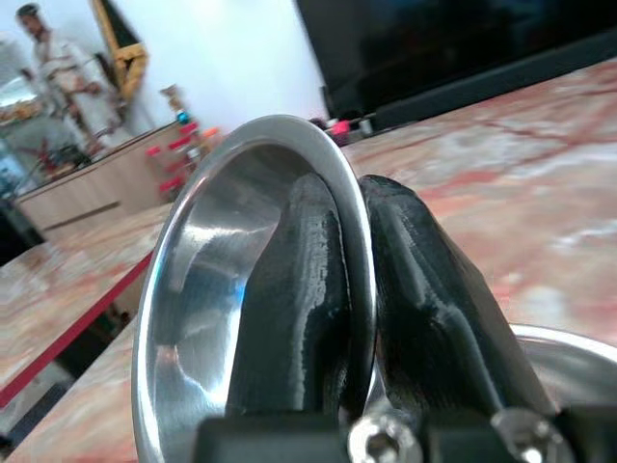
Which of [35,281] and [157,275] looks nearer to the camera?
[157,275]

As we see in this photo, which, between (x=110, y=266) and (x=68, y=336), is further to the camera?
(x=110, y=266)

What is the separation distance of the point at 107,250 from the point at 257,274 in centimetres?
98.8

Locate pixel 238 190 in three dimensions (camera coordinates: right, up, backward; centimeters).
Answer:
(-2.6, 1.3, -15.1)

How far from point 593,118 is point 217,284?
55.0 centimetres

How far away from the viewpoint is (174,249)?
0.16 m

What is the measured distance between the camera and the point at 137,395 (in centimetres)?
14.3

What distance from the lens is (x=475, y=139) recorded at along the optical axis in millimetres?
597

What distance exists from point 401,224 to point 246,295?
0.03 meters

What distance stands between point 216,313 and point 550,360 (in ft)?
0.50

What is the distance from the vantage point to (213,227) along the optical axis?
0.16 metres

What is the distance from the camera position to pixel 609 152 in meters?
0.41

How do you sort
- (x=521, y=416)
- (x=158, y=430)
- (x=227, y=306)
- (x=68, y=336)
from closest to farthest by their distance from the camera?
(x=521, y=416) → (x=158, y=430) → (x=227, y=306) → (x=68, y=336)

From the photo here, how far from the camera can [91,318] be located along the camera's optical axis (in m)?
0.64

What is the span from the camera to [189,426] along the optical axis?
137 mm

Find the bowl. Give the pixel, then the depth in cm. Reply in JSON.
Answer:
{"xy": [203, 290], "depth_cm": 16.2}

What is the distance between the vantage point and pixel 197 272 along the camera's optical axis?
162 millimetres

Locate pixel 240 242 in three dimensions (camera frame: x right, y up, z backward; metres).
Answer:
(-0.027, -0.007, -0.160)
